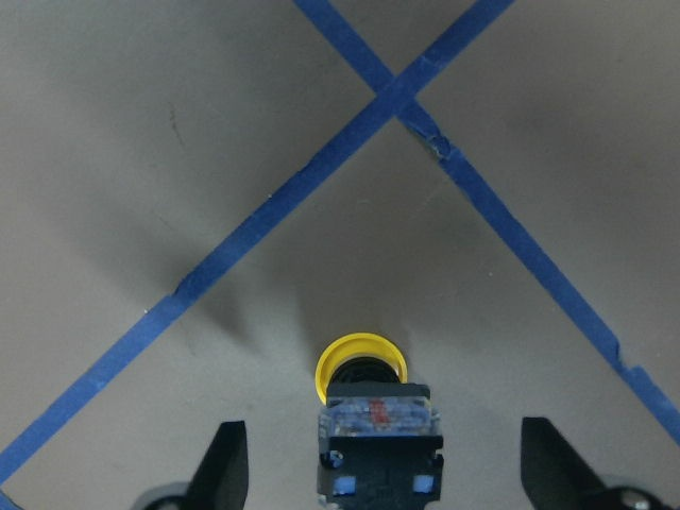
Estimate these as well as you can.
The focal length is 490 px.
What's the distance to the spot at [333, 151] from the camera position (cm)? 19.4 cm
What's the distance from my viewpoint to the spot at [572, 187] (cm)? 20.3 cm
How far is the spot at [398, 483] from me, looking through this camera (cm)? 14.0 cm
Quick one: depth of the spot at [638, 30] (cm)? 19.4 cm
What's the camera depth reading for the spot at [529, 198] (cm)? 20.3 cm
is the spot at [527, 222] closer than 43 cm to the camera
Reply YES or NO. YES
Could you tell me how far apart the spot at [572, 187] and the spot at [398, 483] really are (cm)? 13.7 cm
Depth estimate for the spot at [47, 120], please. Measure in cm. 18.6 cm
